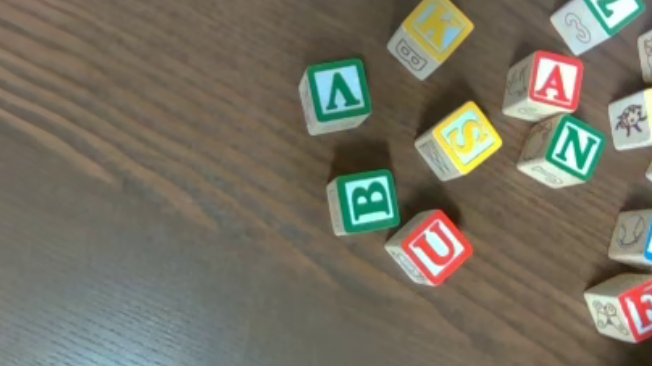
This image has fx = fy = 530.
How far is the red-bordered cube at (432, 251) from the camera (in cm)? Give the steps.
Real size ≈ 3.6 cm
Opposite edges: (407, 222), (451, 274)
Size in pixels = √((451 - 407)² + (274 - 222)²) = 68 px
Distance = focal length · real size / size in pixels = 530 · 3.6 / 68 = 28.1 cm
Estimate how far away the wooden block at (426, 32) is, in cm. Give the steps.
Real size ≈ 3.0 cm
Opposite edges: (410, 16), (450, 56)
Size in pixels = √((450 - 410)² + (56 - 16)²) = 57 px
Distance = focal length · real size / size in pixels = 530 · 3.0 / 57 = 27.9 cm
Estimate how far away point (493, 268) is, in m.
0.313
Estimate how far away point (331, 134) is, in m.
0.303
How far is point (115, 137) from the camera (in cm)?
28.8
